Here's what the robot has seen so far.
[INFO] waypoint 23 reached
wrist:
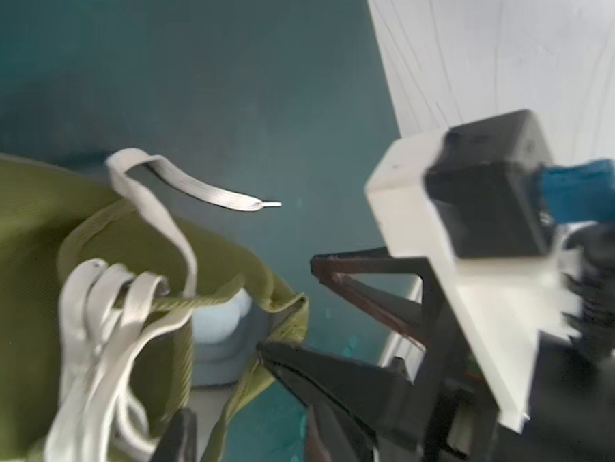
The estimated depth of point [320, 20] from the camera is 392 mm.
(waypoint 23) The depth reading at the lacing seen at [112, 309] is 144 mm.
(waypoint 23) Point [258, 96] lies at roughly 324 mm from the camera.
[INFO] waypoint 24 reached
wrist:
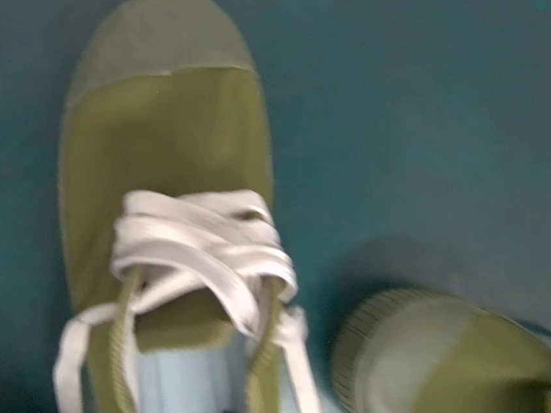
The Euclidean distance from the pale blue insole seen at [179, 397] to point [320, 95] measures 174 mm.
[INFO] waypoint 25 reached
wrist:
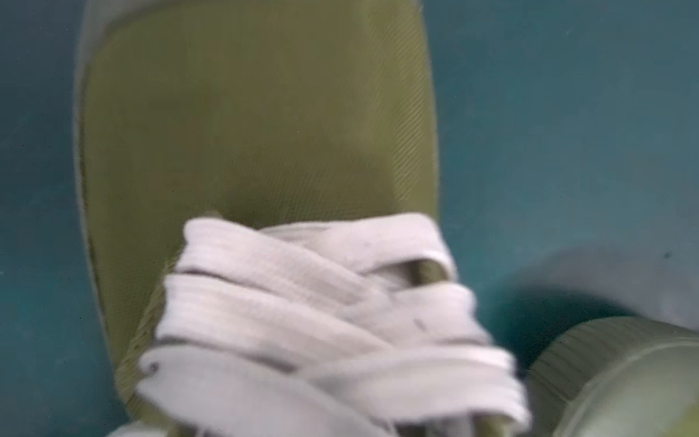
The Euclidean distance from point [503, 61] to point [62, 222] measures 167 mm.
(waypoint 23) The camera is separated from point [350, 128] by 444 mm.
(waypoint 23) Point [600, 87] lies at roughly 486 mm from the camera.
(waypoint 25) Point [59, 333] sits 131 mm from the camera.
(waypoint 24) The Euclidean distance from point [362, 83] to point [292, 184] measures 71 mm.
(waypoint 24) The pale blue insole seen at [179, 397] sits 224 mm from the camera.
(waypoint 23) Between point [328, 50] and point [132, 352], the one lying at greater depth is point [328, 50].
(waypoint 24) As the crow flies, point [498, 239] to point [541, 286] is 48 mm.
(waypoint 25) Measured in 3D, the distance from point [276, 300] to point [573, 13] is 165 mm.
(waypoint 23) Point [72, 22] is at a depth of 200 mm.
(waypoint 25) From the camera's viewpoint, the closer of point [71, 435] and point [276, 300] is point [276, 300].
